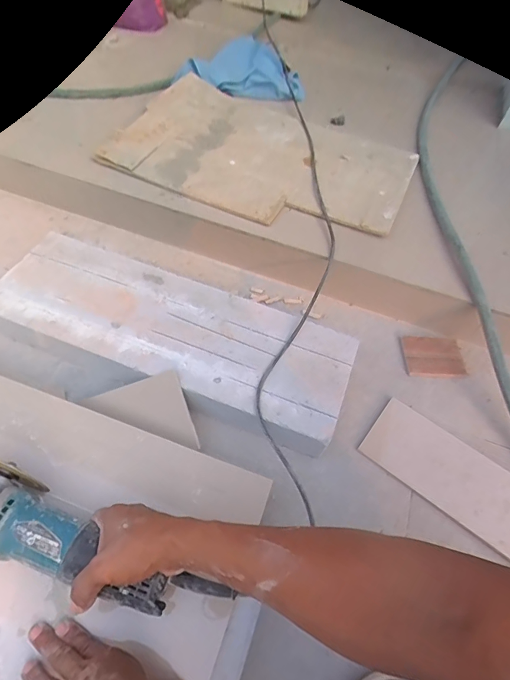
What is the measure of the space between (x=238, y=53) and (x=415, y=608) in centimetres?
126.0

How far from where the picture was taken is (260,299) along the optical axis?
0.766m

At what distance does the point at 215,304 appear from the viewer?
26.25 inches

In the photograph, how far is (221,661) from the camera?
0.410 meters

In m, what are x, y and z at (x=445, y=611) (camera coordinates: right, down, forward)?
(0.127, 0.180, 0.263)

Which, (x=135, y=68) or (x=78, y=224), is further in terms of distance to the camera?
(x=135, y=68)

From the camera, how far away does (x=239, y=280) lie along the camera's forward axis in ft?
2.616

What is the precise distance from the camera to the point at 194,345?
0.622 m

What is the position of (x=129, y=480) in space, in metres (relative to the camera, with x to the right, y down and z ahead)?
(-0.157, 0.176, 0.497)

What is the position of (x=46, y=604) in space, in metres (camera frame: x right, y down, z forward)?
(-0.221, 0.281, 0.420)

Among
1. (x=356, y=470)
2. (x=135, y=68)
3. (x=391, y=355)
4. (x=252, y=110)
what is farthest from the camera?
(x=135, y=68)

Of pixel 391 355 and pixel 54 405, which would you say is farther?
pixel 391 355

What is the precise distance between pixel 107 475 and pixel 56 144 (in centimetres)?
72.6

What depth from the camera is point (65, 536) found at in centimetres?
39.3

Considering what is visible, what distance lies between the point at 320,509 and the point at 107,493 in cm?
29.3

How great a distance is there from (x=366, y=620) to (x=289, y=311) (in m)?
0.553

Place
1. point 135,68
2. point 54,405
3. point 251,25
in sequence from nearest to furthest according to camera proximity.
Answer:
point 54,405 < point 135,68 < point 251,25

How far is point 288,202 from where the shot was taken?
30.63 inches

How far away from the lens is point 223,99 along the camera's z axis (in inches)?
37.61

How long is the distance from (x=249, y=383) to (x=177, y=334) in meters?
0.140

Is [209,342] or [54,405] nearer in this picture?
[54,405]

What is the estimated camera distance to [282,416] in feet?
1.872

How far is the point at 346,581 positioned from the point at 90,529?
257 millimetres
